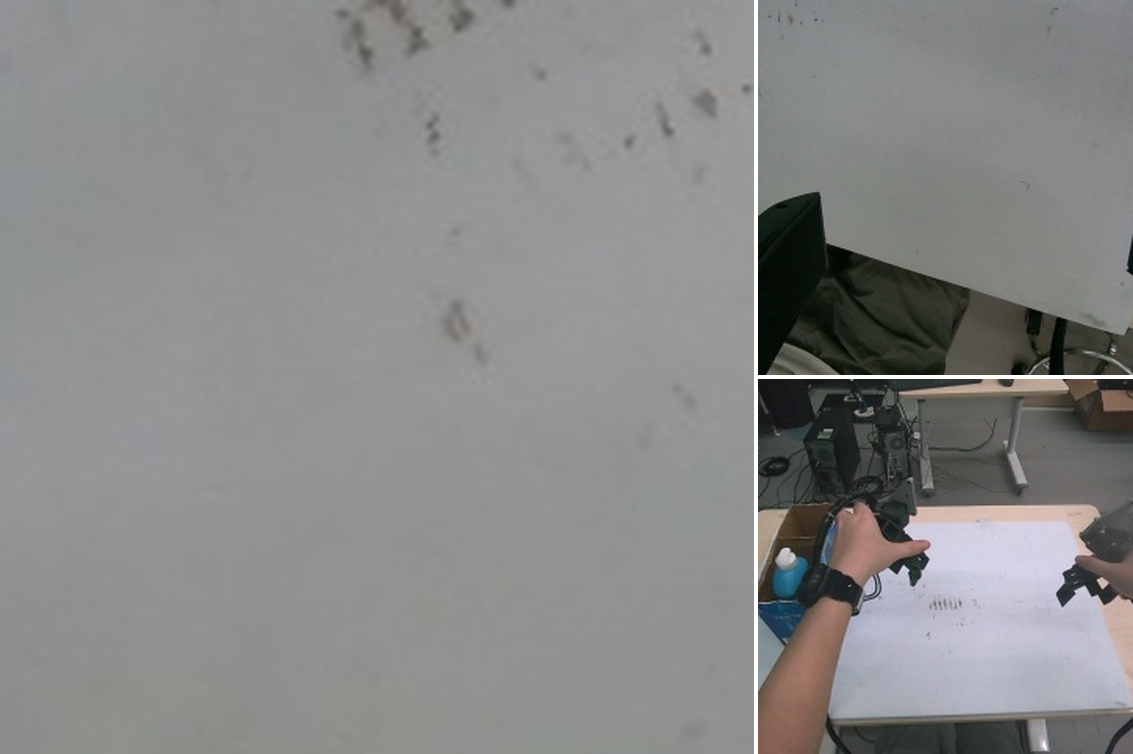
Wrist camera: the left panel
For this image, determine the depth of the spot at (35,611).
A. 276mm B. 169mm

A. 276mm

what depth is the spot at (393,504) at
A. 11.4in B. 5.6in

A. 11.4in

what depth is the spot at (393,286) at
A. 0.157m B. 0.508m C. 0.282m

C. 0.282m

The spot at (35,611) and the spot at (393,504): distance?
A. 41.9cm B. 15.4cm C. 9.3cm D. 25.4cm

C. 9.3cm

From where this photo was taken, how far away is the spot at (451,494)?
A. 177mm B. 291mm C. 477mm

B. 291mm

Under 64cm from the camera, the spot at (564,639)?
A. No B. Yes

B. Yes

